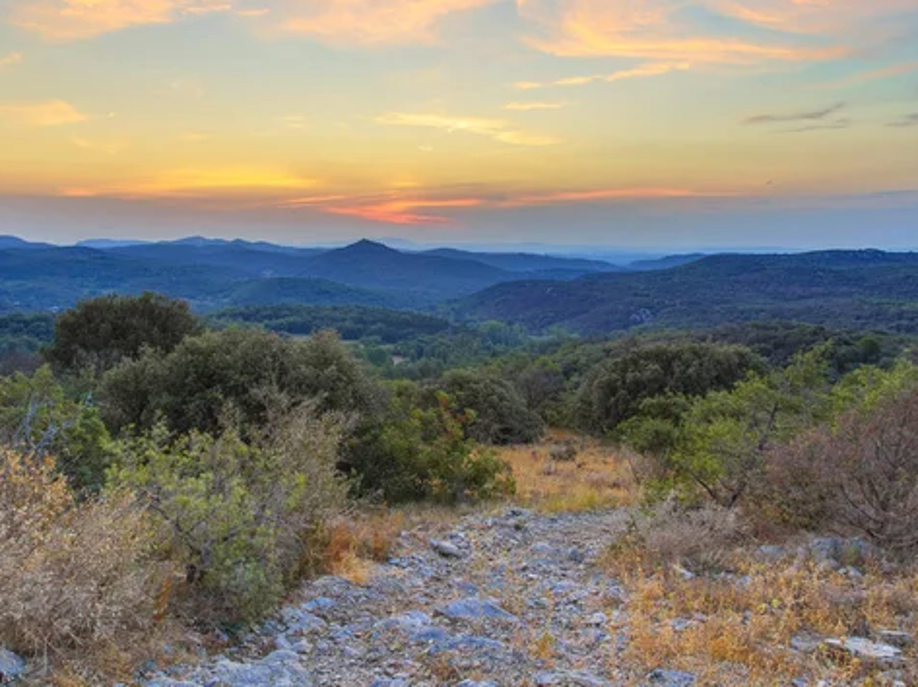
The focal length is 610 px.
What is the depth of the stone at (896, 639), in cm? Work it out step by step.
Opposite edges: (876, 635), (911, 639)
Actual size ≈ 31.2 cm
Size in the image = √((911 − 876)² + (639 − 635)²) = 35 px
Depth = focal length × actual size / size in the image = 610 × 31.2 / 35 = 543.8 cm
